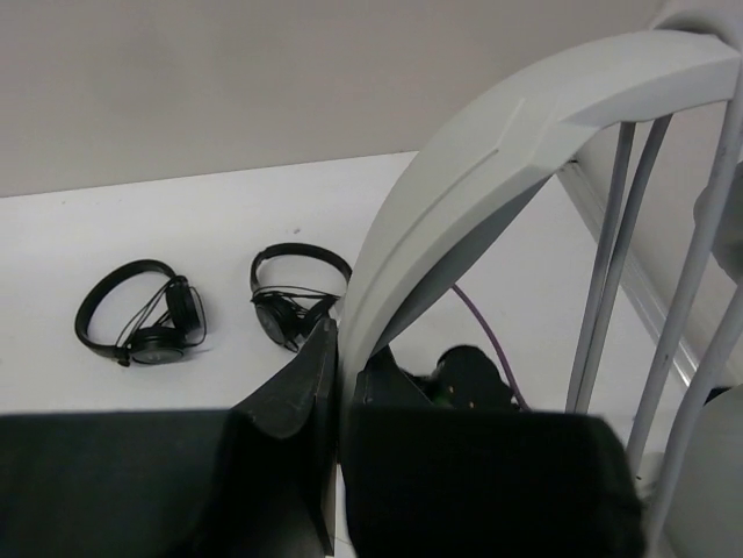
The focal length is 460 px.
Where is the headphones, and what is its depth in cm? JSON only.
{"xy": [158, 343], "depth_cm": 57.6}
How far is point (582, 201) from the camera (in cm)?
88.3
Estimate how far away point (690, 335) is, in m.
0.77
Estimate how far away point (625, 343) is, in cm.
72.9
